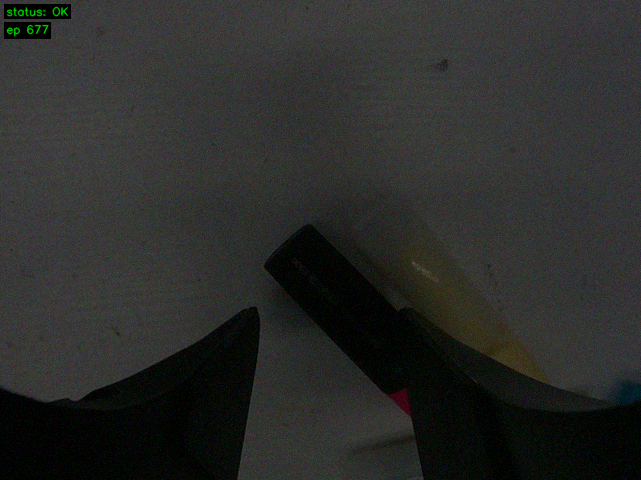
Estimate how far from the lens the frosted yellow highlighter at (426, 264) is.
5.8 in
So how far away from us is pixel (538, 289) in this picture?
6.5 in
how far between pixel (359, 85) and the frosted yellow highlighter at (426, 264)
2.7 in
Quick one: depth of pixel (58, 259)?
6.1 in
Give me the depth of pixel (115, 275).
6.2 in
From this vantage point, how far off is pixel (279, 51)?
5.4 in
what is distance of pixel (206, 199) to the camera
5.9 in
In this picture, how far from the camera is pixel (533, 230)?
6.2 in
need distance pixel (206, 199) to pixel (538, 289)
5.4 in
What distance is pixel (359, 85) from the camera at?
5.5 in
